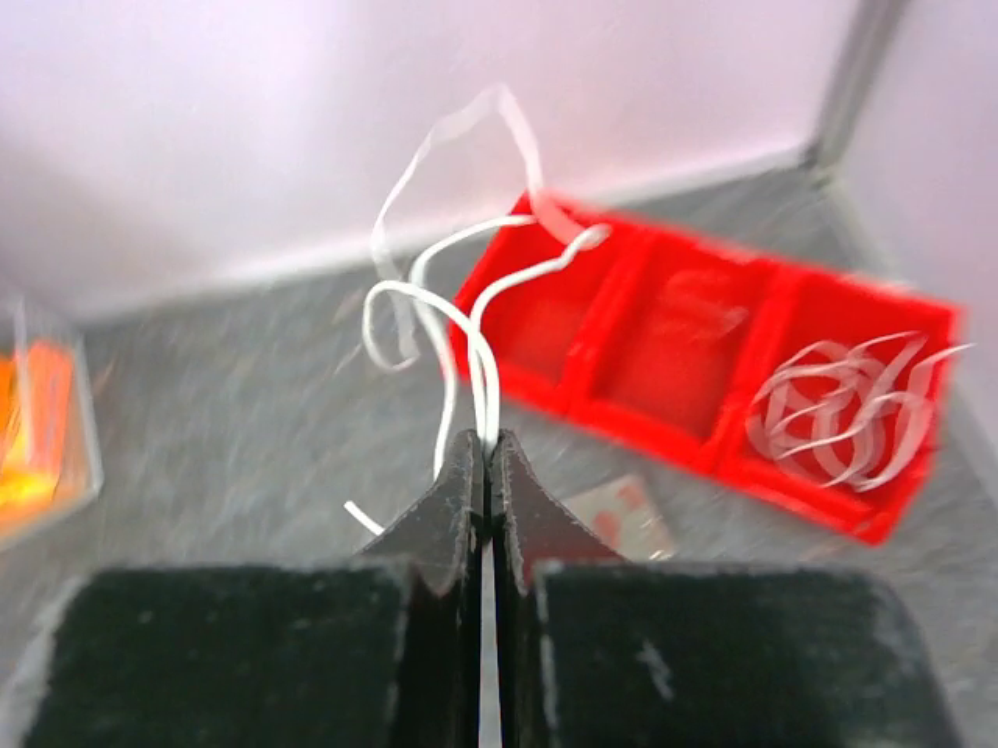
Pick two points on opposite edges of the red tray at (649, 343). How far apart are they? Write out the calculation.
Actual size ~ 18.0 cm
Opposite edges: (679, 463), (760, 254)
Size in the image = sqrt((760 - 679)**2 + (463 - 254)**2) = 224 px
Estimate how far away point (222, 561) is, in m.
0.52
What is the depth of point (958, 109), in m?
0.48
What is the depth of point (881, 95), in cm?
56.1
